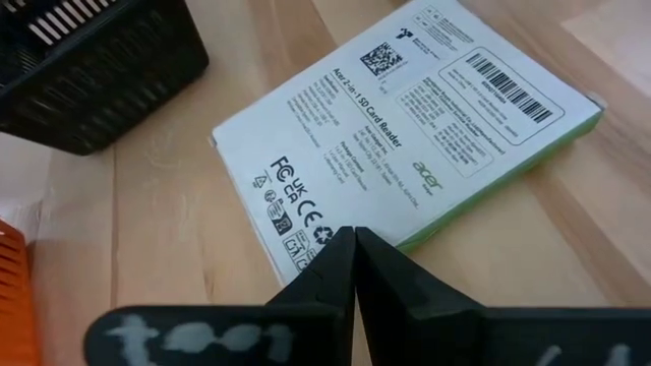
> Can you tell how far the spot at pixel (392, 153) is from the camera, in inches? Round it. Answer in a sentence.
The spot at pixel (392, 153) has a depth from the camera of 4 in.
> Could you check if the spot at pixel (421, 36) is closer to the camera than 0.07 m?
No
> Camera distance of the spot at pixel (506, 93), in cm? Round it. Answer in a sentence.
The distance between the lens and the spot at pixel (506, 93) is 11 cm.
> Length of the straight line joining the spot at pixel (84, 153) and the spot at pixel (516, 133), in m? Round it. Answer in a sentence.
The Euclidean distance from the spot at pixel (84, 153) to the spot at pixel (516, 133) measures 0.20 m.
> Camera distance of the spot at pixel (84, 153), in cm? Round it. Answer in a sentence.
The spot at pixel (84, 153) is at a depth of 17 cm.
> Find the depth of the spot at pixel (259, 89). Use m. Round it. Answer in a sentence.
Looking through the camera, the spot at pixel (259, 89) is about 0.16 m away.
